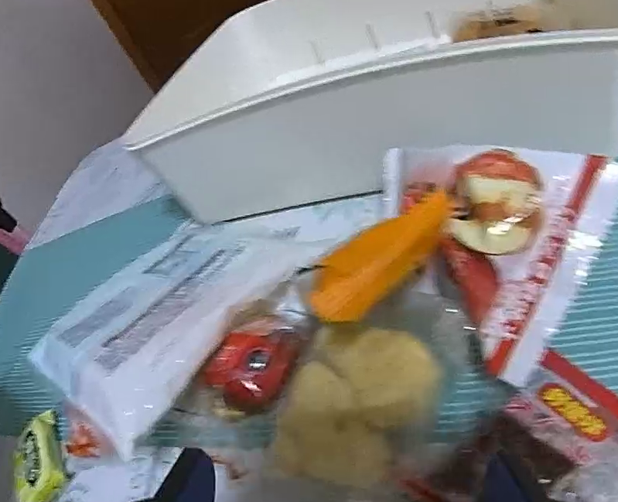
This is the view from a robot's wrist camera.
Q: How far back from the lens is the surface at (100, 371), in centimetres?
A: 19.5cm
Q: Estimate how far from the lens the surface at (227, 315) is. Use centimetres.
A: 21.1cm
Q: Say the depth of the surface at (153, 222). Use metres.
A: 0.385m
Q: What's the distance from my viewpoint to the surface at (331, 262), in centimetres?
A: 15.1cm
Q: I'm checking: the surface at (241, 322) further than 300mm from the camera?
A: No
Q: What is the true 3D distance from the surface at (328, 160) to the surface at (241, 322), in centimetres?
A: 10.8cm
